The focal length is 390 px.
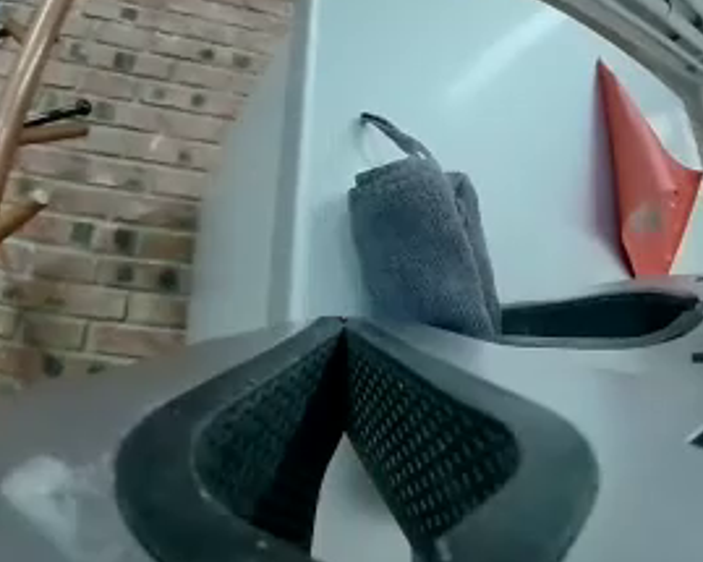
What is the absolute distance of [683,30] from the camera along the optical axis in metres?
1.440

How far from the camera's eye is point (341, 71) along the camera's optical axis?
0.160m

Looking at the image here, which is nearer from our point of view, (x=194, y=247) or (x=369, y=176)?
(x=369, y=176)

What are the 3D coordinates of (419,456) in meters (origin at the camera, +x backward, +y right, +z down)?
(-0.092, 0.015, 0.039)

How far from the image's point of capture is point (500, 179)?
0.199 metres

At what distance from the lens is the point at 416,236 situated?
0.129 meters

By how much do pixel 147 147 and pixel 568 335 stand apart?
2.435ft

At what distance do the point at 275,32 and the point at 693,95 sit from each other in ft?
9.358

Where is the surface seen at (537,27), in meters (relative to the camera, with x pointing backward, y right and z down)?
(-0.228, 0.138, -0.170)

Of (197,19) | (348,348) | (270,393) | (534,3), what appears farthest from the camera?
(197,19)

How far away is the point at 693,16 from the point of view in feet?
4.883

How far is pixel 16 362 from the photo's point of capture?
1.903 ft

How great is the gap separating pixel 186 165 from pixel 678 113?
0.783 meters

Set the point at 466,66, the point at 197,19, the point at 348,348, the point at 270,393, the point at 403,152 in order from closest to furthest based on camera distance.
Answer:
1. the point at 270,393
2. the point at 348,348
3. the point at 403,152
4. the point at 466,66
5. the point at 197,19

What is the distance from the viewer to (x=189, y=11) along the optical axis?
0.686 m

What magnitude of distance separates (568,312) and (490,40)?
6.56 inches

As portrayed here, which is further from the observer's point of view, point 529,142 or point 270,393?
point 529,142

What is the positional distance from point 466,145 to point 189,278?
62.9cm

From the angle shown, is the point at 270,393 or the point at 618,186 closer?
the point at 270,393

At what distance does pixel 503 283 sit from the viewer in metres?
0.196

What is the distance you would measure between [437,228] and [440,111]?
0.089 meters

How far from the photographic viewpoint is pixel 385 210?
0.131 meters

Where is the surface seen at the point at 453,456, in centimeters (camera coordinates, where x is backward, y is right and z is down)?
(-8.2, 2.0, 3.6)
